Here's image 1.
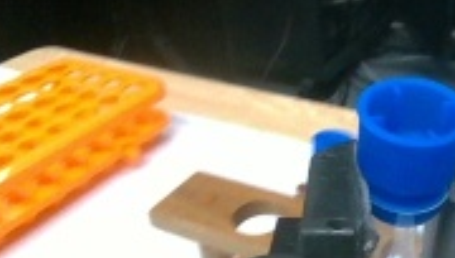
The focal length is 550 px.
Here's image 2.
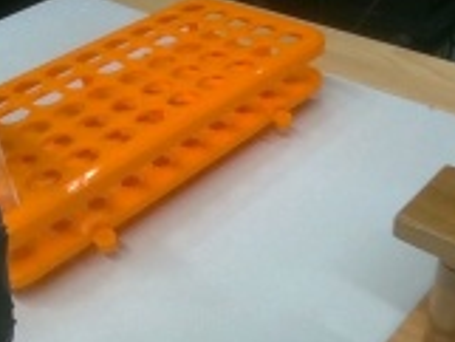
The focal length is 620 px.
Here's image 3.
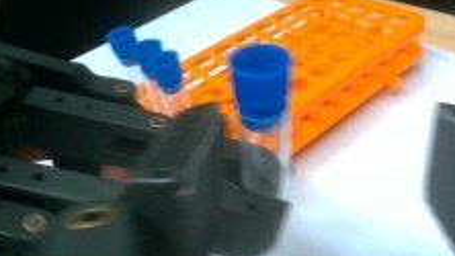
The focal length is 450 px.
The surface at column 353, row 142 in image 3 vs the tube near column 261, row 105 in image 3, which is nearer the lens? the tube near column 261, row 105 in image 3
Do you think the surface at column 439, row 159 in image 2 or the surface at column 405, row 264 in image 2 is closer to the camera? the surface at column 405, row 264 in image 2
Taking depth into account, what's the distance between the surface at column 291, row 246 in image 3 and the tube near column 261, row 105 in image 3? around 17.4 cm
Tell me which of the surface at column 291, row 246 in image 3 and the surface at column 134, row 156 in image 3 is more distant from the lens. the surface at column 291, row 246 in image 3
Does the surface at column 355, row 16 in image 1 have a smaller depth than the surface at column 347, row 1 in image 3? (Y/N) N
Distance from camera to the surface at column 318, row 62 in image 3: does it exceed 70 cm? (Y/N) N
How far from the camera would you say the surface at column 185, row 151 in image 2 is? around 34.6 cm
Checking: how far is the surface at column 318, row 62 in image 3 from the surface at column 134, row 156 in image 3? around 20.0 cm
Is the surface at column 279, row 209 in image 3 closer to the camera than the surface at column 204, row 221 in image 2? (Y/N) Y
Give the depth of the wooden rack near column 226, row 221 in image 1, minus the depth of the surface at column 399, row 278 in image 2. -5.6 cm
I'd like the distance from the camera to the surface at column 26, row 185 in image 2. around 29.3 cm
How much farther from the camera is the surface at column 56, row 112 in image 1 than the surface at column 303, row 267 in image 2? 13.4 cm
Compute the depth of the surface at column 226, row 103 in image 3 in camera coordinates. around 31.3 cm
